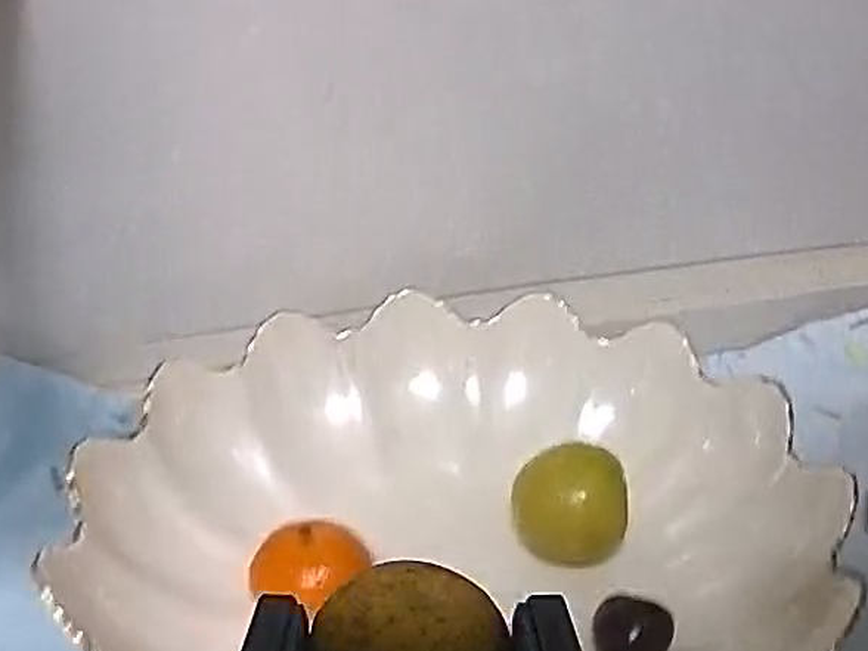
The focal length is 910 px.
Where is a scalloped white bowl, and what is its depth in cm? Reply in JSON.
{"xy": [399, 428], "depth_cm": 41.4}
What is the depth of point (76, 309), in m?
0.404
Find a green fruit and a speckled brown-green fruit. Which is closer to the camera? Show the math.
Green fruit: pixel (570, 508), depth ≈ 33.6 cm
Speckled brown-green fruit: pixel (406, 641), depth ≈ 11.2 cm
Comparison: 11.2 < 33.6
Answer: speckled brown-green fruit
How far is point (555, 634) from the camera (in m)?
0.108
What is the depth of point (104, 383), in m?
0.426
